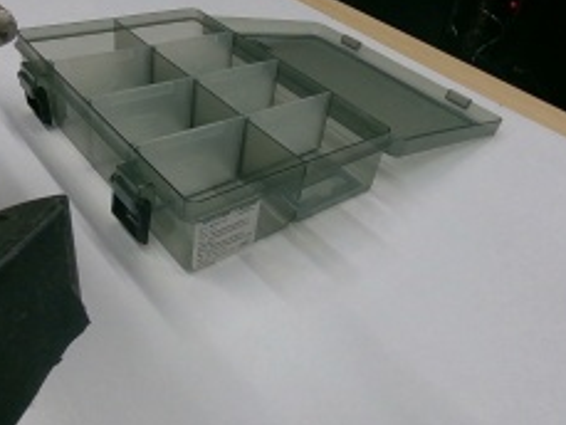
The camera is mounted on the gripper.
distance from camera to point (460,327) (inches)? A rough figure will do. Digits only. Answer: 10
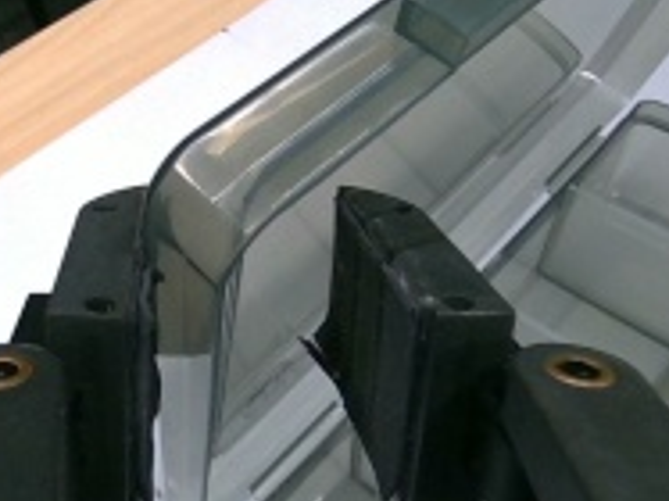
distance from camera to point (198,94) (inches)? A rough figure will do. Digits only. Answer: 13
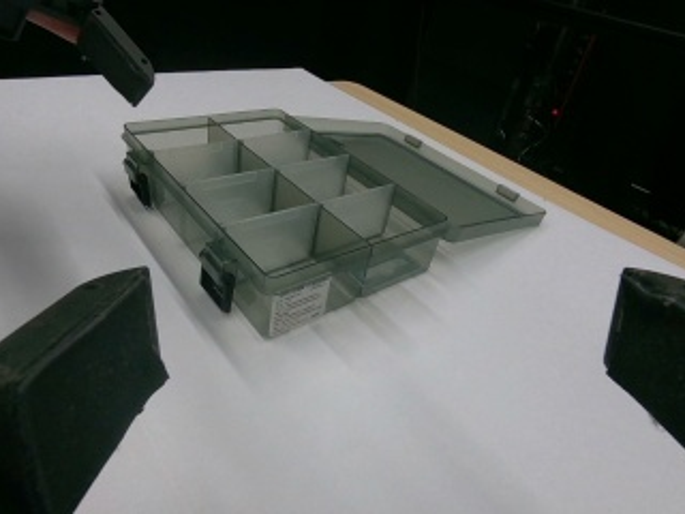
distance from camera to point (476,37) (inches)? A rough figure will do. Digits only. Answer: 59
